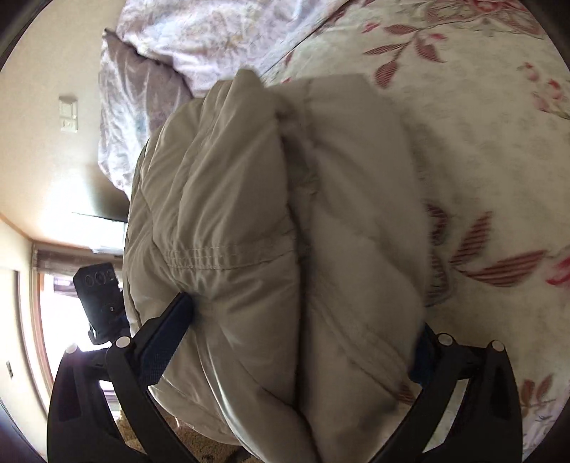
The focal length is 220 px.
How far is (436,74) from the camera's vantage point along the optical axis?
9.0 cm

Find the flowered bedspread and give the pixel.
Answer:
[481, 160]

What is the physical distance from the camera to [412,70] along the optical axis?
4.07 inches

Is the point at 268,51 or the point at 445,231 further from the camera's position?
the point at 268,51

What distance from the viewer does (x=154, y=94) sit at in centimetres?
31.5

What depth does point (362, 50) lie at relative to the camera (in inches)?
5.37

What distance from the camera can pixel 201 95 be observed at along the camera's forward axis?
32.9 centimetres

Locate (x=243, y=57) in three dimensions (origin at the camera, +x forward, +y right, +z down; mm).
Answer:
(242, -60, -255)

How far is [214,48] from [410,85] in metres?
0.288

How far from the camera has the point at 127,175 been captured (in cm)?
59.2

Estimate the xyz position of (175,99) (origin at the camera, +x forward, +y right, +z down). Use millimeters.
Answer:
(334, -212, -258)

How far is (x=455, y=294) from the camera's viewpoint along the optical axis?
0.267 ft

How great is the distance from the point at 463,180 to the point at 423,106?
55 millimetres

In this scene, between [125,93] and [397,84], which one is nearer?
[397,84]

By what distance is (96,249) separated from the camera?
2.352m

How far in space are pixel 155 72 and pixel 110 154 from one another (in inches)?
14.57

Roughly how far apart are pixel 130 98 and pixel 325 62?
1.333ft

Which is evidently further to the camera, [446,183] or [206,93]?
[206,93]
